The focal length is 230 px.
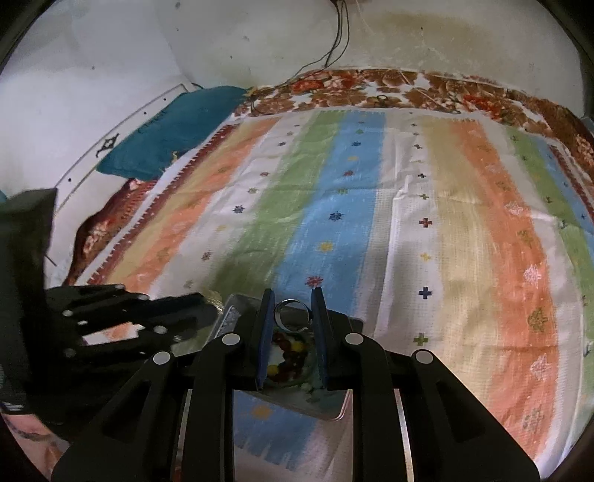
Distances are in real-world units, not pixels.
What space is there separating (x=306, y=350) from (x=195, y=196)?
43.5 cm

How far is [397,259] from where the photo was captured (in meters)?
0.275

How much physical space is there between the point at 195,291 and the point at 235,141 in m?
0.524

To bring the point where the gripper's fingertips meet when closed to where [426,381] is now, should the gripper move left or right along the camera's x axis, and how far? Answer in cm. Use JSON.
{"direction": "right", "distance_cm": 4.0}

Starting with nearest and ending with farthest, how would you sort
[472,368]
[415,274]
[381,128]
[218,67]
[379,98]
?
[472,368] < [415,274] < [381,128] < [379,98] < [218,67]

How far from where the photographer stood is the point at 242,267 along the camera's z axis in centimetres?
33.0

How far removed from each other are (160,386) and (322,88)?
38.37 inches

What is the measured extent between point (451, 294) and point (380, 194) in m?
0.199

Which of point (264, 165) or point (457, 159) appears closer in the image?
point (457, 159)

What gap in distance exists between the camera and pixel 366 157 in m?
0.434

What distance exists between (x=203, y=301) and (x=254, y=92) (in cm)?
104.6

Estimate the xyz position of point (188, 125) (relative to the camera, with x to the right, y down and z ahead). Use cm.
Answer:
(-40.6, -44.2, 71.2)

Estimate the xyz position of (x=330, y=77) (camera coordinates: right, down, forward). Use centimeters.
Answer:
(14.5, -69.2, 76.6)

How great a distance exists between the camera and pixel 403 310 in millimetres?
231

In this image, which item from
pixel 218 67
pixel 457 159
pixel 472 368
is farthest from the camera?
pixel 218 67

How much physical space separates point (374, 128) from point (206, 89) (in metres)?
0.846

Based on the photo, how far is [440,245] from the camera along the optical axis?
0.876 feet

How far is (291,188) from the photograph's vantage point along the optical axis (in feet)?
1.407

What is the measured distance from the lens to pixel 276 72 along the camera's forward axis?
0.835 m

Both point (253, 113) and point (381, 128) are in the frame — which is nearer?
point (381, 128)

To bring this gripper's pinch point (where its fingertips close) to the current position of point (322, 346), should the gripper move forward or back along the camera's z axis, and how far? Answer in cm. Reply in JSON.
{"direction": "back", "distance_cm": 5.1}

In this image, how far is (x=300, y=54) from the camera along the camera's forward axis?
0.732 meters

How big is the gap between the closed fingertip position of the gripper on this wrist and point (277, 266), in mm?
195

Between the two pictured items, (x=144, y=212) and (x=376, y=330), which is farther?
(x=144, y=212)

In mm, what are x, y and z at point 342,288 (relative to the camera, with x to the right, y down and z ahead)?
(57, 57, 275)

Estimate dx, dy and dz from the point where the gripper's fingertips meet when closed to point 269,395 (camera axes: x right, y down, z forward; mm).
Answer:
(-30, 128, 76)

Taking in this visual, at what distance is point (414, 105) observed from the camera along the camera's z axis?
0.556m
